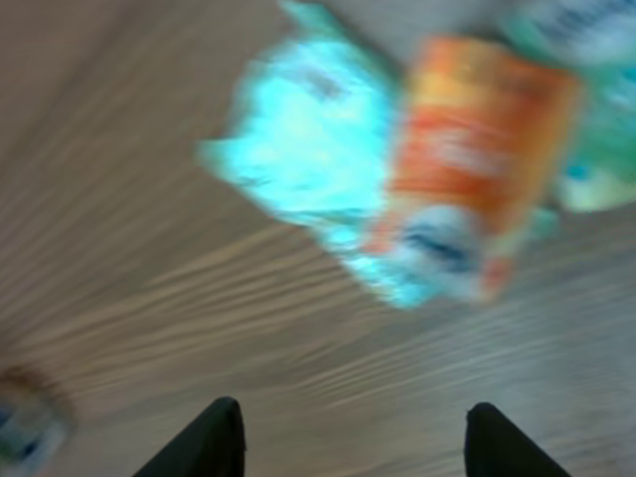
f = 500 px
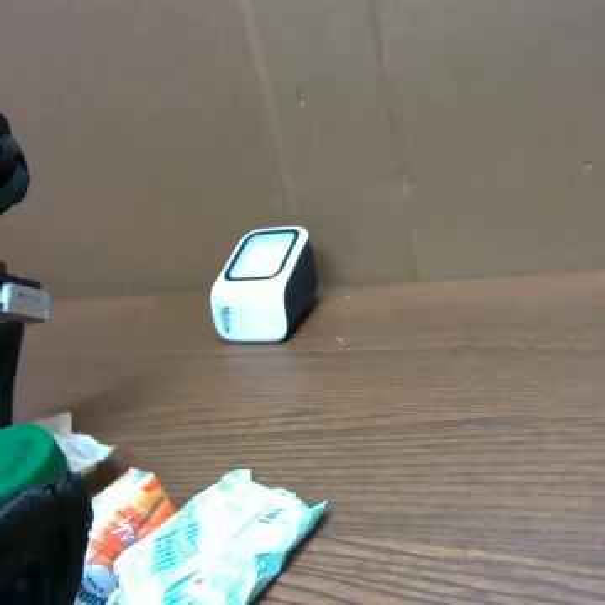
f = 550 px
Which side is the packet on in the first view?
right

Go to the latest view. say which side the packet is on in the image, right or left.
left

